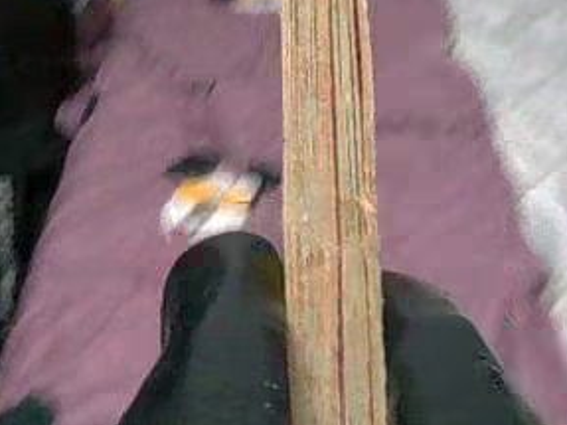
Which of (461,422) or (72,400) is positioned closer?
(461,422)

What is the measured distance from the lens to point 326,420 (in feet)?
0.223

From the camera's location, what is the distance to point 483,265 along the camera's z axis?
60.3 centimetres

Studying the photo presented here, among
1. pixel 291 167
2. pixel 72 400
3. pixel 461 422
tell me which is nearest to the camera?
pixel 461 422

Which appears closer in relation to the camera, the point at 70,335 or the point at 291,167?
the point at 291,167

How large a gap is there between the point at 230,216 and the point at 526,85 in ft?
1.209

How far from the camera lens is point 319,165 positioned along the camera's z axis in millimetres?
84

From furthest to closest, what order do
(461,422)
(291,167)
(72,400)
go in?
(72,400) > (291,167) > (461,422)

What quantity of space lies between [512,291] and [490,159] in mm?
191

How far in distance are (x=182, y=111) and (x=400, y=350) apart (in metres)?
0.808

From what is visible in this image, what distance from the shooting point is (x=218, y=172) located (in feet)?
2.534

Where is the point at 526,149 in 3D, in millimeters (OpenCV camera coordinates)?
(228, -59, 767)

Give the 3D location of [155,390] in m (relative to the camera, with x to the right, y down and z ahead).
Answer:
(-0.012, 0.016, 0.071)

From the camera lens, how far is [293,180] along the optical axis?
8.7 centimetres

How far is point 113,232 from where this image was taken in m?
0.714

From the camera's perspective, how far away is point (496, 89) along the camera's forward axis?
86.4 centimetres

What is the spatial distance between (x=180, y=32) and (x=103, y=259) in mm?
428

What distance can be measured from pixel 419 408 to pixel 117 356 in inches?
20.79

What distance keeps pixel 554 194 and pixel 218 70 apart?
1.343 ft

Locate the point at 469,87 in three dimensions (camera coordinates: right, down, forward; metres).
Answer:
(0.188, -0.127, 0.830)

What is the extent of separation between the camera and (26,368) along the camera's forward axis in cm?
58.9

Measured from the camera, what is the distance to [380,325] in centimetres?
7.5
